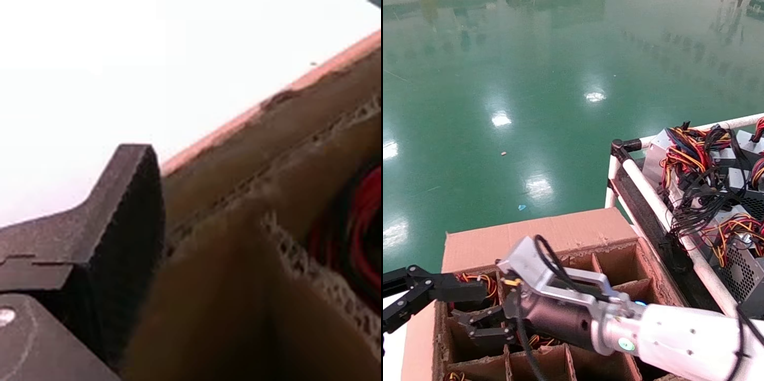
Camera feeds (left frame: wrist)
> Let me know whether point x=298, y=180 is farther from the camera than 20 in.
Nope.
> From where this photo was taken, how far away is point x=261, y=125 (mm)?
Looks like 241 mm.
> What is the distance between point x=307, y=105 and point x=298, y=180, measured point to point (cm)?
About 2.2 cm, straight-line.
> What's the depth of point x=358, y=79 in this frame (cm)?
Roughly 25.0 cm.
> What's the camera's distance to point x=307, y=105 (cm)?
Roughly 24.5 cm.
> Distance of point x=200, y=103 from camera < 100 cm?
Yep.
